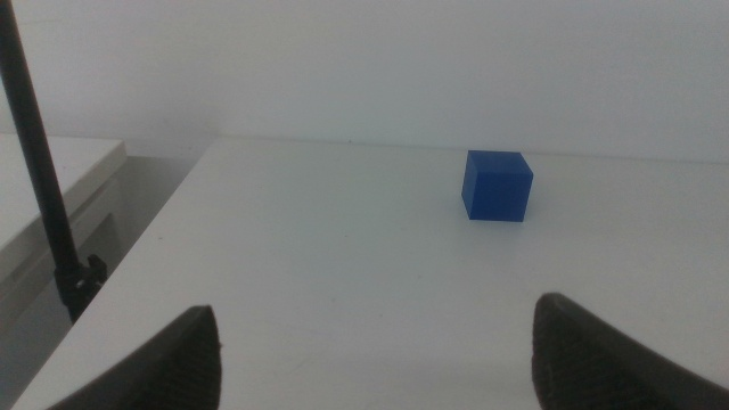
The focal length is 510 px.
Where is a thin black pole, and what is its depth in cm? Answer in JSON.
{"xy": [80, 279], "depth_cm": 48.0}
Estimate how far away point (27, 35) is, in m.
0.604
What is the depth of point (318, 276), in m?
0.410
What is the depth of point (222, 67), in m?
0.608
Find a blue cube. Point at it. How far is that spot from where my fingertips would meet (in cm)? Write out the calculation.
Where the fingertips would meet: pixel (386, 331), depth ≈ 11.9 cm
Blue cube: pixel (497, 178), depth ≈ 46.3 cm
Ahead = object depth - fingertip depth = 46.3 - 11.9 = 34.4 cm
Right of the fingertips ≈ 11.0 cm
Down from the fingertips ≈ -5.5 cm
Straight-line distance = √(ahead² + right² + down²) = √(34.4² + 11.0² + (-5.5)²) = 36.5 cm
